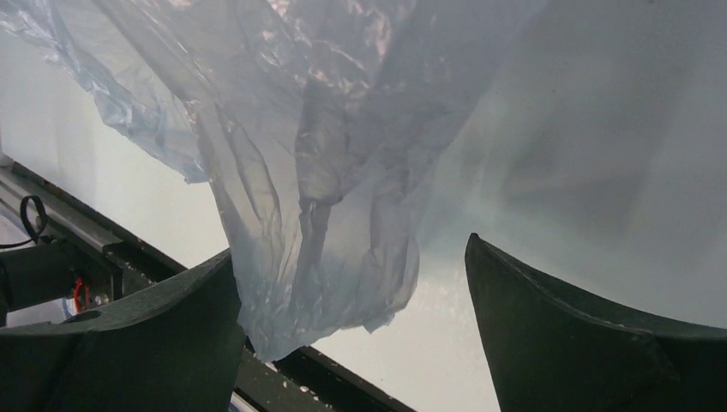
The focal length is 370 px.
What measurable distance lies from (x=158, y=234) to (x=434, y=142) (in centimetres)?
27.2

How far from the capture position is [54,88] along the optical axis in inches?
16.10

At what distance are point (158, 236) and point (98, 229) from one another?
0.403 ft

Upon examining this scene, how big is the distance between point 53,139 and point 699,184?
0.571 metres

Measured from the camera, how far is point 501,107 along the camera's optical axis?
6.23 inches

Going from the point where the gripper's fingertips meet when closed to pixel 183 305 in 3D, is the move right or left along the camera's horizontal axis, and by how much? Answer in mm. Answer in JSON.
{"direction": "left", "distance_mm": 41}

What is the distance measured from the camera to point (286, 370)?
0.256m

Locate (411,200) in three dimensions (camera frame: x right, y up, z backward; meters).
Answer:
(0.022, 0.003, -0.182)

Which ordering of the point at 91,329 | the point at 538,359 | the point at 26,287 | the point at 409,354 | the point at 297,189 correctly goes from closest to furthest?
the point at 91,329
the point at 538,359
the point at 297,189
the point at 409,354
the point at 26,287

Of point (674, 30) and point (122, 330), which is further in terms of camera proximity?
point (674, 30)

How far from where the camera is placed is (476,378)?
181 mm

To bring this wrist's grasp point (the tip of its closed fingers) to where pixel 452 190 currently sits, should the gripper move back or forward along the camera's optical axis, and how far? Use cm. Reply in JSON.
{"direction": "forward", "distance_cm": 2.6}

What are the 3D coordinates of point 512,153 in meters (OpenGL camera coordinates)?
(0.063, 0.023, -0.158)

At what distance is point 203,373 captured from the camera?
0.097 meters

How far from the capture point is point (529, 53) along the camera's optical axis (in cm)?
15.0

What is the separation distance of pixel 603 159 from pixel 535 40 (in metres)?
0.054

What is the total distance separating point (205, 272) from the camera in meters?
0.106

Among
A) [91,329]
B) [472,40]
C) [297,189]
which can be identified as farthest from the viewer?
[472,40]

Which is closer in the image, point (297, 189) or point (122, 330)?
point (122, 330)

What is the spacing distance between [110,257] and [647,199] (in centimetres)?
43.7

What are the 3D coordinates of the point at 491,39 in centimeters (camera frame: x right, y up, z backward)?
(5.3, 7.0, -15.5)

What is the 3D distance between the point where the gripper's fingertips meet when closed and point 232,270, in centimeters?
5.2

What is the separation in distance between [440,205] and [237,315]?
104 mm

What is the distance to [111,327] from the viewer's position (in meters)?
0.066

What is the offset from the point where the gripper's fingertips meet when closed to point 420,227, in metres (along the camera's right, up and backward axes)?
(0.029, 0.006, -0.037)

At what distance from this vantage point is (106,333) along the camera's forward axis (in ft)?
0.203

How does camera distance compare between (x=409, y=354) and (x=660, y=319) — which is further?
(x=409, y=354)
